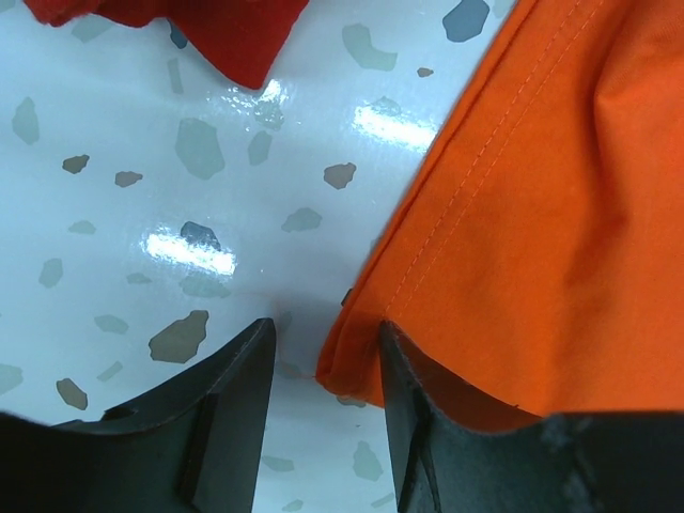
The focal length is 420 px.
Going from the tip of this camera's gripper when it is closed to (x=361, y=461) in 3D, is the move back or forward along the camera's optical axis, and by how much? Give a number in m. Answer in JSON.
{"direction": "forward", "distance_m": 0.019}

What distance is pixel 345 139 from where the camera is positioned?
0.138 metres

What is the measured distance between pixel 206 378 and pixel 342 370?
7.2 centimetres

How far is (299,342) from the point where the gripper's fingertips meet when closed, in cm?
1.3

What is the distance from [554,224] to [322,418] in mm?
112

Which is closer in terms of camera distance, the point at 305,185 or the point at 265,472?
the point at 305,185

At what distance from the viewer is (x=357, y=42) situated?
132mm

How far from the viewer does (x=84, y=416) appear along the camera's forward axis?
0.153 meters

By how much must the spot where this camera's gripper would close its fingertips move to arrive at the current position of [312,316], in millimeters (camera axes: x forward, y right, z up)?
(3, -5, 4)

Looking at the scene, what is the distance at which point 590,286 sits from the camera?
153 millimetres

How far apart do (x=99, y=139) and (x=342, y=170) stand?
0.258 ft

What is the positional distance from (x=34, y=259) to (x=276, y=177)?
0.086 metres

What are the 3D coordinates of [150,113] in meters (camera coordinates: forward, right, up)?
(0.132, -0.063, 0.047)

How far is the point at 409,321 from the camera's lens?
15.3 centimetres

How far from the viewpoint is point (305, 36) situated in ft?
0.428

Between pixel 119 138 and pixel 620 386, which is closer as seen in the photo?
pixel 119 138

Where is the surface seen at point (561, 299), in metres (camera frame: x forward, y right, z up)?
(0.154, 0.079, -0.015)

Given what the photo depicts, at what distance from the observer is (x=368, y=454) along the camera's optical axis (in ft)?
0.546

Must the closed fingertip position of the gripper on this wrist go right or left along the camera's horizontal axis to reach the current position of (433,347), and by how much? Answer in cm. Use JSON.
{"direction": "right", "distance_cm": 4.0}

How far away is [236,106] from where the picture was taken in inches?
5.25

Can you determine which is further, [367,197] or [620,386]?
[620,386]

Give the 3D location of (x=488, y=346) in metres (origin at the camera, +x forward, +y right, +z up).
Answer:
(0.157, 0.053, -0.033)

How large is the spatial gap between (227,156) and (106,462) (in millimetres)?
108

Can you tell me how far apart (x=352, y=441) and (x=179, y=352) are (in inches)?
2.96

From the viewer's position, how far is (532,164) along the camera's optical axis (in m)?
0.142
